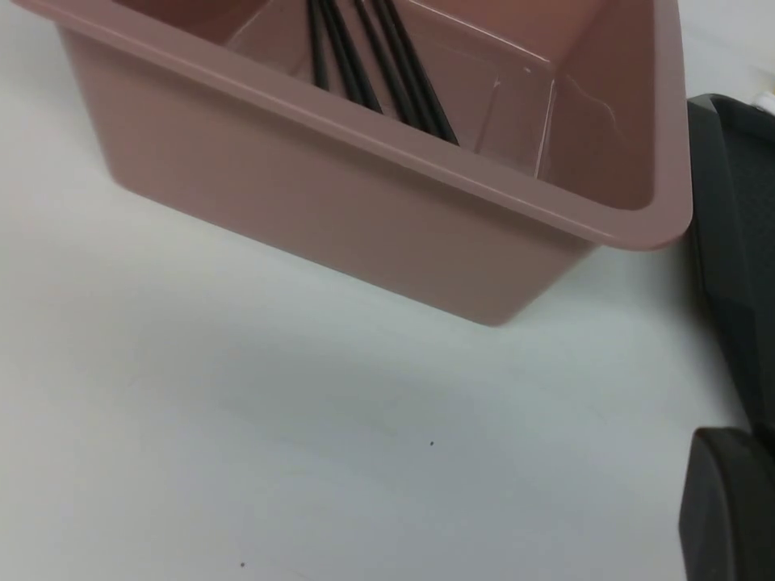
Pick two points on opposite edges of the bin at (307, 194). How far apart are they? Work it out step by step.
Actual size ≈ 20.1 cm
Edge pixels: (106, 163), (688, 163)
Apparent size = 688 − 106 = 582 px
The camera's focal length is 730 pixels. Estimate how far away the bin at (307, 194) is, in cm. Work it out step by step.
Depth = focal length × actual size / apparent size = 730 × 20.1 / 582 = 25.2 cm
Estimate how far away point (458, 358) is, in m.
0.279
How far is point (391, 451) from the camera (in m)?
0.241
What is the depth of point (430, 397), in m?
0.262
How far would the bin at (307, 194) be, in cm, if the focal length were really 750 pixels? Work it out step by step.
Depth = focal length × actual size / apparent size = 750 × 20.1 / 582 = 25.9 cm
